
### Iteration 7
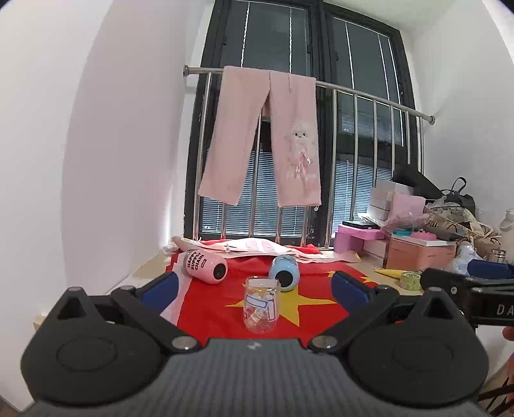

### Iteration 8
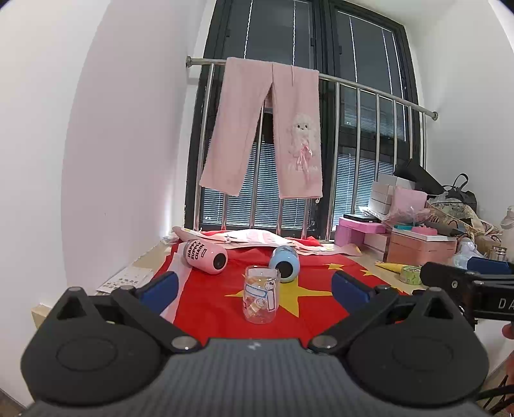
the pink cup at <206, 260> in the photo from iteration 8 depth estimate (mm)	607
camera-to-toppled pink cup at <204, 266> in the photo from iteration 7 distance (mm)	609
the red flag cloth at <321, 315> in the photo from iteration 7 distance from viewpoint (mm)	461
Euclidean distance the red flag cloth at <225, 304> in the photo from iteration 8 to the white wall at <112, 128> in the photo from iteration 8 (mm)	456
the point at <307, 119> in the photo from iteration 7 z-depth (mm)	1060
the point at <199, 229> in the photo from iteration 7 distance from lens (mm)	1196
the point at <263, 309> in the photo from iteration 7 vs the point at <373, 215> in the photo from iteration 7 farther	point at <373, 215> in the photo from iteration 7
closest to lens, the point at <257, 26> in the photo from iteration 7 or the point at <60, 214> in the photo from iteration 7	point at <60, 214> in the photo from iteration 7
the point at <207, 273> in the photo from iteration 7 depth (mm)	604
